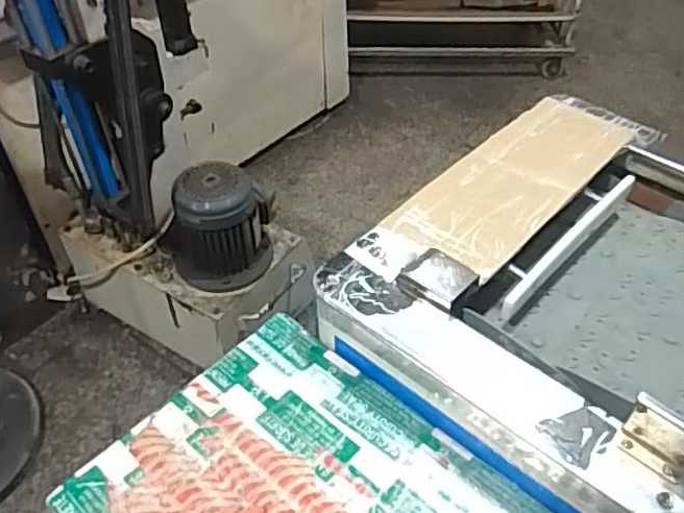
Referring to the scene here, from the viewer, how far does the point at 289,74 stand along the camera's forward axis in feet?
6.82

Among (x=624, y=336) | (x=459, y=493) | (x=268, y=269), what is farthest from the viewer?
(x=268, y=269)

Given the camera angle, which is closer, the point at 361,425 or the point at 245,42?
the point at 361,425

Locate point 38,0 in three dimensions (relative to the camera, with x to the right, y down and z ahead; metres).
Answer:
(-0.485, -0.410, 1.061)

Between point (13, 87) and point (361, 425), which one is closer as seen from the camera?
point (361, 425)

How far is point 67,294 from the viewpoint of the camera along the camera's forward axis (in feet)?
5.74

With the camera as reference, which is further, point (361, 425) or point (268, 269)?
point (268, 269)

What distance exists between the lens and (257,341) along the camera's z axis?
2.559 ft

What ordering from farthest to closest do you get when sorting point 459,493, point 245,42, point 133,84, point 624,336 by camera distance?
point 245,42, point 133,84, point 624,336, point 459,493

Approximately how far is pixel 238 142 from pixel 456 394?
59.99 inches

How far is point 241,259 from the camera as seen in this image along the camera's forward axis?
1424mm

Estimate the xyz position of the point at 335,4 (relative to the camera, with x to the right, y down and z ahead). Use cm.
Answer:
(-2.2, -84.5, 216.4)

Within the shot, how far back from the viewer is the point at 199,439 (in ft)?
2.27

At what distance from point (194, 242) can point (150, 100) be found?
1.123ft

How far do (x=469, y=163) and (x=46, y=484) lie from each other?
3.749ft

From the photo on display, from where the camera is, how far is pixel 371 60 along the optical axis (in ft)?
8.36

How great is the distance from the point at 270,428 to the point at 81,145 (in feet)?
2.78

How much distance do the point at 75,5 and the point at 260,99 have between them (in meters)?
0.93

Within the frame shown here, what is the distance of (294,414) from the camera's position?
712mm

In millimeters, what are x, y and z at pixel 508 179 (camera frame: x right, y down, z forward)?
(230, -106, 876)

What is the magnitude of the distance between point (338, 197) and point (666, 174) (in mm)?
1229

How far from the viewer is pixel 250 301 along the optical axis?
1462mm

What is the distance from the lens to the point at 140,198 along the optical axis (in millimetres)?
1310
